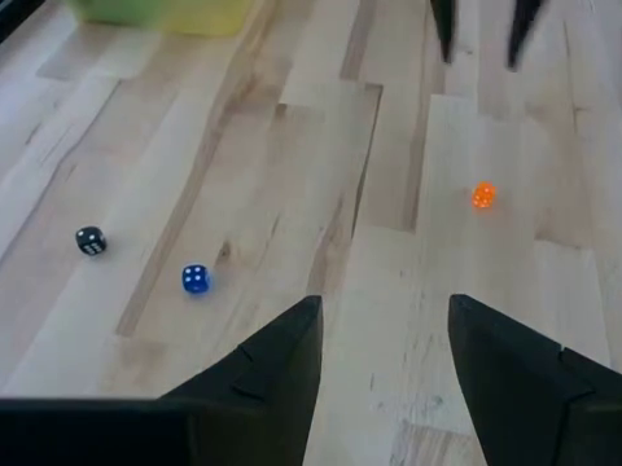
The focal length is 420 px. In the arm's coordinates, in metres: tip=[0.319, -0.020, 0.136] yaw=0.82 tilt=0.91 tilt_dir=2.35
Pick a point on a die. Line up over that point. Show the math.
Die: pixel (92, 245)
Going straight down, the gripper lands at: (354, 412)
Offset right in the image: about -0.173 m
Offset up in the image: about 0.097 m
Image right, in the arm's axes = (cos(yaw), sin(yaw)) = (cos(0.82), sin(0.82)) = (0.682, 0.731)
Image up, in the arm's axes = (-sin(yaw), cos(yaw)) = (-0.731, 0.682)
Move = offset right * image right + offset up * image up = -0.173 * (0.682, 0.731) + 0.097 * (-0.731, 0.682) = (-0.189, -0.060) m
Goal = tip + move = (0.319, -0.020) + (-0.189, -0.060) = (0.130, -0.080) m
Distance to move = sqrt((-0.189)^2 + (-0.060)^2) = 0.198 m
Already lined up (within 0.02 m)? 0.198 >= 0.02, so no
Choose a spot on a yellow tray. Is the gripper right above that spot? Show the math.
Yellow tray: pixel (210, 25)
Going straight down, the gripper lands at: (354, 412)
Offset right in the image: about -0.139 m
Offset up in the image: about 0.341 m
Image right, in the arm's axes = (cos(yaw), sin(yaw)) = (cos(0.82), sin(0.82)) = (0.682, 0.731)
Image up, in the arm's axes = (-sin(yaw), cos(yaw)) = (-0.731, 0.682)
Move = offset right * image right + offset up * image up = -0.139 * (0.682, 0.731) + 0.341 * (-0.731, 0.682) = (-0.344, 0.131) m
Goal = tip + move = (0.319, -0.020) + (-0.344, 0.131) = (-0.025, 0.111) m
Distance to move = sqrt((-0.344)^2 + 0.131^2) = 0.368 m
Lined up (within 0.02 m)? 0.368 >= 0.02, so no
